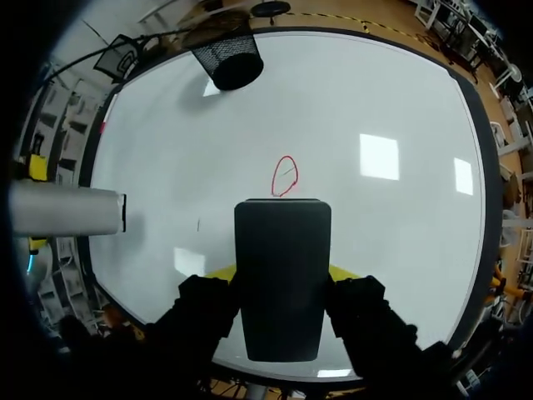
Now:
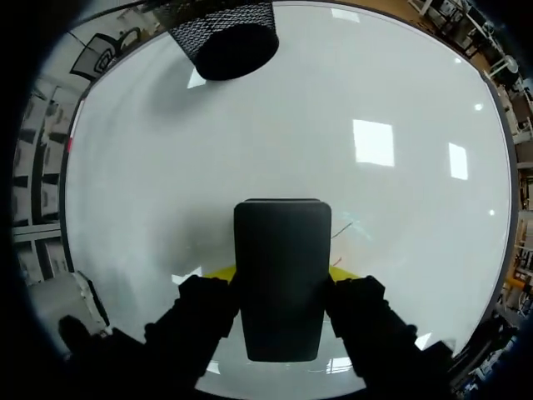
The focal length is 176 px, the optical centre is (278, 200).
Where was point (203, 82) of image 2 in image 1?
[217, 91]
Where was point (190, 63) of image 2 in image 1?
[208, 77]
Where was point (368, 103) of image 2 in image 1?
[314, 101]
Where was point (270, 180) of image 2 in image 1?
[249, 143]
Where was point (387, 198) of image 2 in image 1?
[321, 154]
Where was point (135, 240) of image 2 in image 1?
[160, 185]
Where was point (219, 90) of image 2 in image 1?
[227, 96]
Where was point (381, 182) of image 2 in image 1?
[317, 144]
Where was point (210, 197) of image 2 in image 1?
[216, 153]
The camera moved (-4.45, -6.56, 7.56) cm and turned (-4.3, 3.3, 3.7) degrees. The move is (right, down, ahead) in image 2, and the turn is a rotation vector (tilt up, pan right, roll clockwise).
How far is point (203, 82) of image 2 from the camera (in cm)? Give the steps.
In image 1: (217, 91)
Lens distortion: too large to triangulate
Depth by eye ≈ 12.1 cm
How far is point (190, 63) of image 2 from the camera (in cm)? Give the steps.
In image 1: (208, 77)
Lens distortion: too large to triangulate
Depth by eye ≈ 12.3 cm
